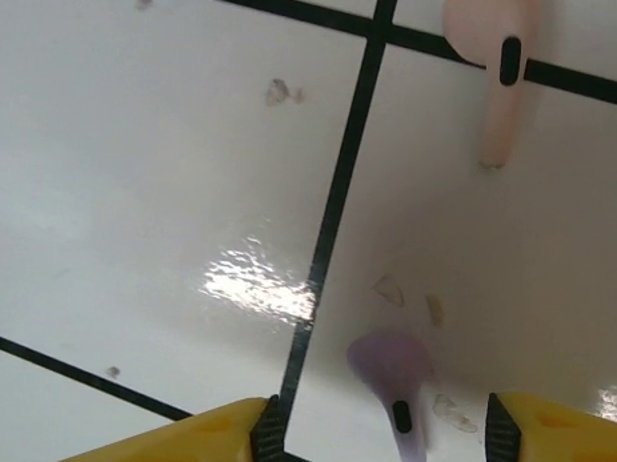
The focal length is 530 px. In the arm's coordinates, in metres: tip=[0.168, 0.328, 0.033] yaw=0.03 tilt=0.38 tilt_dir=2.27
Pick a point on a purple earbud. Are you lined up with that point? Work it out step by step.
Purple earbud: at (396, 390)
Where the gripper would land: (399, 384)
Gap right in the image ≈ -0.001 m
Gap up in the image ≈ -0.002 m
Image right, in the arm's axes = (cos(yaw), sin(yaw)) = (cos(0.03), sin(0.03)) = (1.000, 0.030)
Image up, in the arm's axes = (-sin(yaw), cos(yaw)) = (-0.030, 1.000)
Move = gap right × image right + gap up × image up = -0.001 × (1.000, 0.030) + (-0.002) × (-0.030, 1.000) = (-0.001, -0.002) m
New position = tip + move = (0.168, 0.328) + (-0.001, -0.002) = (0.167, 0.326) m
Length of the move = √((-0.001)² + (-0.002)²) = 0.002 m
Lined up (within 0.02 m)? 0.002 < 0.02, so yes
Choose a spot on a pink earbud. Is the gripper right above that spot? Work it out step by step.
Pink earbud: at (495, 39)
Where the gripper would land: (399, 384)
Gap right in the image ≈ 0.018 m
Gap up in the image ≈ 0.066 m
Image right, in the arm's axes = (cos(yaw), sin(yaw)) = (cos(0.03), sin(0.03)) = (1.000, 0.030)
Image up, in the arm's axes = (-sin(yaw), cos(yaw)) = (-0.030, 1.000)
Move = gap right × image right + gap up × image up = 0.018 × (1.000, 0.030) + 0.066 × (-0.030, 1.000) = (0.016, 0.067) m
New position = tip + move = (0.168, 0.328) + (0.016, 0.067) = (0.184, 0.395) m
Length of the move = √(0.016² + 0.067²) = 0.069 m
Lined up (within 0.02 m)? 0.069 ≥ 0.02, so no
